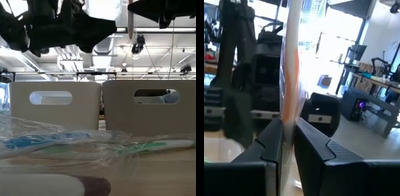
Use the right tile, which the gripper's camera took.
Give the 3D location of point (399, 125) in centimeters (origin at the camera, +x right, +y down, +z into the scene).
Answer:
(165.7, 47.5, 334.8)

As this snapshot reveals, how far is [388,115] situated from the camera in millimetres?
3364

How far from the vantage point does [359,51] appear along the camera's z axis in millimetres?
4313

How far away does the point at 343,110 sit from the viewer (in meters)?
3.794

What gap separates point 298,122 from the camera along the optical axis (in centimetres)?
9.8

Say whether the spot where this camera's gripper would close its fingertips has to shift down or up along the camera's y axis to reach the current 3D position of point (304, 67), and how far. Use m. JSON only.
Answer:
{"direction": "up", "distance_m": 0.034}

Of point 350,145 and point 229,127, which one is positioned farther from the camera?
point 350,145

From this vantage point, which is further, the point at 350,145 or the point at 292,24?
the point at 350,145

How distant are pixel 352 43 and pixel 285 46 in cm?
480.0

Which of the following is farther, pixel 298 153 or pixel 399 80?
pixel 399 80

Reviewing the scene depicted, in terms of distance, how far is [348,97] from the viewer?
3739 mm

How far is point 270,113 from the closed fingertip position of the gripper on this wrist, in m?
0.118

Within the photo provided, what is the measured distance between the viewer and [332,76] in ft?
15.264

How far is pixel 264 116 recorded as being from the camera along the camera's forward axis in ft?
0.724

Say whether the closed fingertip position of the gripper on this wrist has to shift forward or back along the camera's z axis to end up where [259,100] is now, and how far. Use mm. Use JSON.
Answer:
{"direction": "forward", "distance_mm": 115}

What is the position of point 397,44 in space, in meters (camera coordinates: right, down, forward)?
(2.139, -1.208, 4.364)

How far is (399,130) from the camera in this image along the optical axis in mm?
3664

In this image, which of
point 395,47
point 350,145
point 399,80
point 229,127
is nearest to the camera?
point 229,127

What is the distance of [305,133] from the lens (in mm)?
84

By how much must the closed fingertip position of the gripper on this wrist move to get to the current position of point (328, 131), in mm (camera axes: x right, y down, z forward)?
(41, 26, 131)

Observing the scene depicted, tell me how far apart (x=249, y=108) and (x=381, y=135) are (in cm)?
345.0

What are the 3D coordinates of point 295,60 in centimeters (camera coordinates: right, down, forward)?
(-0.4, -2.1, 10.0)

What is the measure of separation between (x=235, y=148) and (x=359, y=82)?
367.1cm

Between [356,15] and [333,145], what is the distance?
4.971 metres

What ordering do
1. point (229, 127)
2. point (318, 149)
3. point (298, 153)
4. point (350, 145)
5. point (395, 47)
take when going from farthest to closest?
point (395, 47) > point (350, 145) > point (229, 127) > point (298, 153) > point (318, 149)

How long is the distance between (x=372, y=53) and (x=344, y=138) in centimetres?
257.7

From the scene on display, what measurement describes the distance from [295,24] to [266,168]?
0.085m
